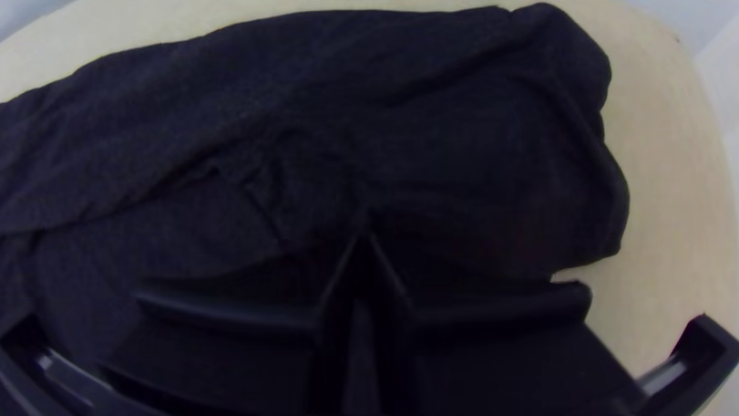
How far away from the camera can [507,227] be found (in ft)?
0.416

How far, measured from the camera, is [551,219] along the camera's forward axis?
127 millimetres

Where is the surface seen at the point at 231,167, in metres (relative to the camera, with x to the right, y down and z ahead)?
(-0.062, -0.017, 0.131)

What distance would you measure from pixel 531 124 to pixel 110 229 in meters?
0.221

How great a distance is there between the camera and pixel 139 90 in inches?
5.15

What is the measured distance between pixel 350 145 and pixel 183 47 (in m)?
0.113

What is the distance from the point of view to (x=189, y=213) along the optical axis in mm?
130

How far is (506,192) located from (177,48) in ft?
0.618

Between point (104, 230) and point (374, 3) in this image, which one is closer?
point (104, 230)

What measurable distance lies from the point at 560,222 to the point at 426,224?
66 mm

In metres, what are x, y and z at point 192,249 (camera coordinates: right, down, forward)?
(-0.080, 0.022, 0.127)

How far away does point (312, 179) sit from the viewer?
0.429 feet

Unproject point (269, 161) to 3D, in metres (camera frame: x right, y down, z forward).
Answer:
(-0.044, -0.019, 0.132)

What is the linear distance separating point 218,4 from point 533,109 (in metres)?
0.208

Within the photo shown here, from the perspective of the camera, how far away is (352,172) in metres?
0.130

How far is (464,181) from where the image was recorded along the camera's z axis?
0.418 feet

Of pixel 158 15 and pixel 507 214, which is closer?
pixel 507 214

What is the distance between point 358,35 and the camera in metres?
0.132

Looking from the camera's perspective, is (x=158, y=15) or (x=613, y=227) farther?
(x=158, y=15)

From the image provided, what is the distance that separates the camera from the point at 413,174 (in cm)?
12.9

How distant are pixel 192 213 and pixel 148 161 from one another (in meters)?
0.037
